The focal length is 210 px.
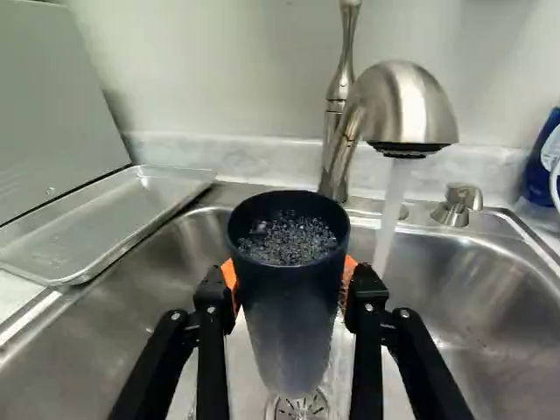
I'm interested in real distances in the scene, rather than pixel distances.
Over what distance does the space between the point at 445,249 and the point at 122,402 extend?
15.54 inches

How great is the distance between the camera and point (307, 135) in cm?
43.6

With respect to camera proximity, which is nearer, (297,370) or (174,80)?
(297,370)

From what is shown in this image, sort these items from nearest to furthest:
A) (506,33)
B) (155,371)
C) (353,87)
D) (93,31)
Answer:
1. (155,371)
2. (353,87)
3. (506,33)
4. (93,31)

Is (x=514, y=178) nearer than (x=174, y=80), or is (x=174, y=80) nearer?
(x=514, y=178)

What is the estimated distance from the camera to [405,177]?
0.451ft

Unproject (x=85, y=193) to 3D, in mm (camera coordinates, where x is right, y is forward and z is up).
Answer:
(-402, 407, 48)

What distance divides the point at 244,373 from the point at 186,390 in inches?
3.64

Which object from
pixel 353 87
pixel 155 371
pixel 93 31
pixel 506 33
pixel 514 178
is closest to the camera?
pixel 155 371

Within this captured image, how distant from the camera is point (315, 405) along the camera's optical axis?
1.037 feet

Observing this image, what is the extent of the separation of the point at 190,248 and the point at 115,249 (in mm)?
145

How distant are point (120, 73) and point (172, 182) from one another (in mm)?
263

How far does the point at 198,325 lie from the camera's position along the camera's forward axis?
11.7cm

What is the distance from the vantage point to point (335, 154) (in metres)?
0.294

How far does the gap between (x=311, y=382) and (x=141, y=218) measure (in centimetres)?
37.1

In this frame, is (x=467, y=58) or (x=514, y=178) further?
(x=514, y=178)

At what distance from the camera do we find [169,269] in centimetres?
37.4

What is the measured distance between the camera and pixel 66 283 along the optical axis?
8.88 inches

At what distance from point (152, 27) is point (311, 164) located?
0.404m

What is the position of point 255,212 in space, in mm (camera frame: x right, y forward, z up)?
(-22, 139, 4)

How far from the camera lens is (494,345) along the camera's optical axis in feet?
0.983

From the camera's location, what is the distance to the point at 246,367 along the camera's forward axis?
36.1 centimetres

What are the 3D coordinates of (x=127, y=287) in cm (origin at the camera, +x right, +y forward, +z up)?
(-23.3, 30.0, -10.0)
